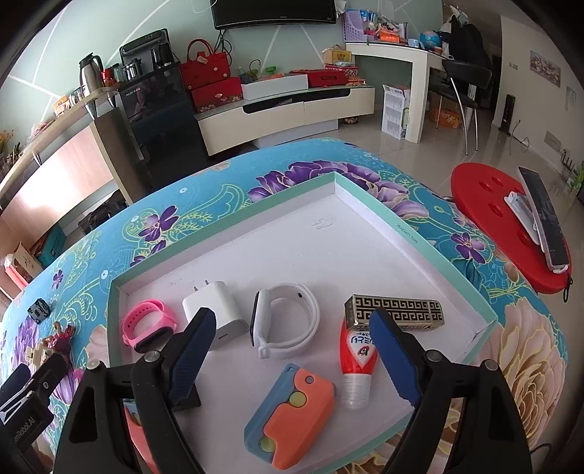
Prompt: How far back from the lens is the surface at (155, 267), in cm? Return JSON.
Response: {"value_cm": 21.0}

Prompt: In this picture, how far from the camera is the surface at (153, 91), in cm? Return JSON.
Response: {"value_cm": 70.5}

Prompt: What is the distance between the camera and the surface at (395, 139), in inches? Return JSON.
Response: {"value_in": 53.9}

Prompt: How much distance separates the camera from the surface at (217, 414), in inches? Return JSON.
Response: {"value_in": 5.0}

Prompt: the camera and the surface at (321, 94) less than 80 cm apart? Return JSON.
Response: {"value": false}

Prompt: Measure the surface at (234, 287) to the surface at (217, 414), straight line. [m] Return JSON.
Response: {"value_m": 0.114}

